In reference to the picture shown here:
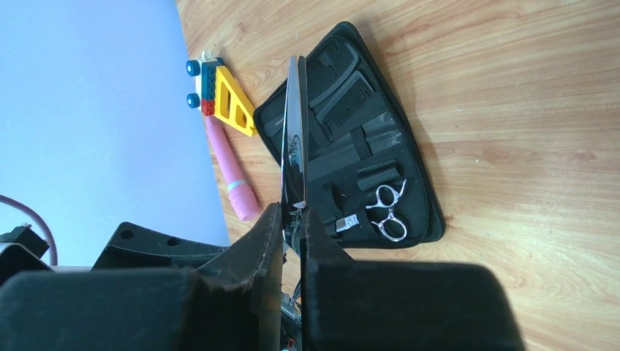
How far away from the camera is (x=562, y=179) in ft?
0.640

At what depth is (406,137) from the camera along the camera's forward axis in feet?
0.887

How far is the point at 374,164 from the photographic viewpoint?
1.022 feet

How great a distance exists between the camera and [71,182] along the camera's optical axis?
661 mm

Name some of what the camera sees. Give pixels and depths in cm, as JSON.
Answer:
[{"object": "case", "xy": [428, 212], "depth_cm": 27.1}, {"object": "blade", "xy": [295, 139], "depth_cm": 12.9}]

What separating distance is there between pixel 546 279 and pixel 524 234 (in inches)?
1.31

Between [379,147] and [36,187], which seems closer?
[379,147]

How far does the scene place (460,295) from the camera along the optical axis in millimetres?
31

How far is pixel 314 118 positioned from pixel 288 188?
225mm

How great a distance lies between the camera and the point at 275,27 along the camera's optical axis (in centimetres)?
40.8

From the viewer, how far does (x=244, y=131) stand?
52.1 centimetres

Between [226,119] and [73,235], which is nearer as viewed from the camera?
[226,119]

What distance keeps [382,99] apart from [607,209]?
17.0 cm

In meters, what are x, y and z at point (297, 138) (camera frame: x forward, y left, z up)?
(0.128, 0.004, 0.014)

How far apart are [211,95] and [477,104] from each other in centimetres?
45.4

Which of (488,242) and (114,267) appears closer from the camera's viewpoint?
(114,267)

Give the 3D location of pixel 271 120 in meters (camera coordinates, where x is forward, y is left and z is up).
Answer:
(0.422, 0.047, 0.072)

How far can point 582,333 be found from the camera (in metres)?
0.207
